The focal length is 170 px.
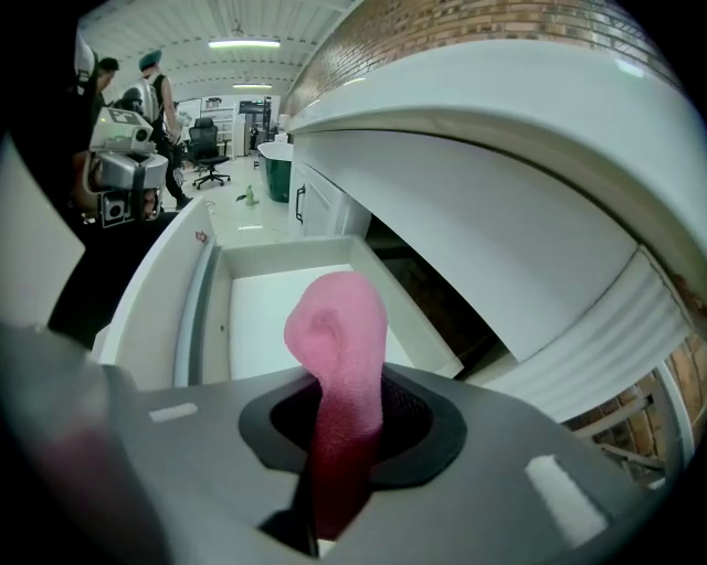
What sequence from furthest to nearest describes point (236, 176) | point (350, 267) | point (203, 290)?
point (236, 176) → point (350, 267) → point (203, 290)

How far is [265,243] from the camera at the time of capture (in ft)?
0.730

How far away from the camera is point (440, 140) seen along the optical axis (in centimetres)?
9.1

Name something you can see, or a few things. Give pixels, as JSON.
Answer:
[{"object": "pink cloth", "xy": [340, 364]}]

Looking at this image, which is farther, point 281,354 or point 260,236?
point 260,236

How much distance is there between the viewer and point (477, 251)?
9.2 cm

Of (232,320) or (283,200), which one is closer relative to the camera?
(232,320)

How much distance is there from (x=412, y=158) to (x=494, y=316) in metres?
0.137

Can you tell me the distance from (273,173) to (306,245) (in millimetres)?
2022

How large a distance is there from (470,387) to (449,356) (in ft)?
0.366

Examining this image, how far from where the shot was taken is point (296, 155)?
567mm

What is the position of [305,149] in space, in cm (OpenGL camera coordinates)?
(-15.9, 41.5, -43.5)

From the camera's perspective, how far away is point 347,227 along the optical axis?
0.296 m

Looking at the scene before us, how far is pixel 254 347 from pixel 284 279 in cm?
11.3

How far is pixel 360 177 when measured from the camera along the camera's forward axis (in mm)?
199

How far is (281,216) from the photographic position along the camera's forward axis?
163.2 centimetres

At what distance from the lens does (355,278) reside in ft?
0.358

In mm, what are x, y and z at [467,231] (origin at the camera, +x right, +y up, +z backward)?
(74, 33, -95)
